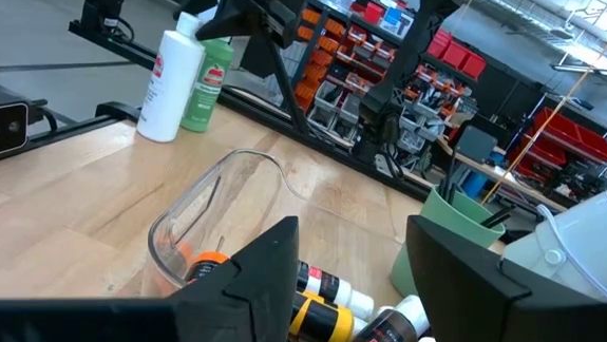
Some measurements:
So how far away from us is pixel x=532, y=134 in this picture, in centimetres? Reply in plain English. Pixel x=532, y=134 is at a depth of 336.5cm.
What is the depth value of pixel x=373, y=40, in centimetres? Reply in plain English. Pixel x=373, y=40 is at a depth of 218.3cm.
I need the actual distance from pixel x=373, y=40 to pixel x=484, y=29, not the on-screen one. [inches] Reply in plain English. From pixel x=373, y=40 to pixel x=484, y=29 it is 88.7in.
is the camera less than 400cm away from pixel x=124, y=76 yes
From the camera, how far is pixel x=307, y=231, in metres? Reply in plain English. Pixel x=307, y=231 appears at a camera distance of 0.417m.
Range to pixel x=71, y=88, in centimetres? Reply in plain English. Pixel x=71, y=88 has a depth from the camera of 227.6cm.
